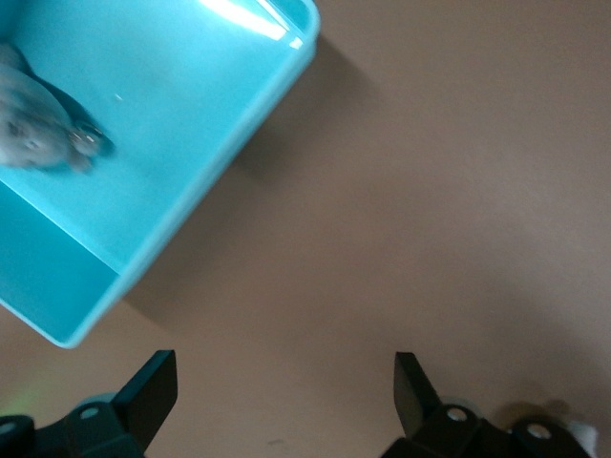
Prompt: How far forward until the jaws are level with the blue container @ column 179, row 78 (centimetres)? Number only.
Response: 17.4

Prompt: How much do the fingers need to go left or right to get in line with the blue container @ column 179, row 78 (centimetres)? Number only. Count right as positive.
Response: -10.3

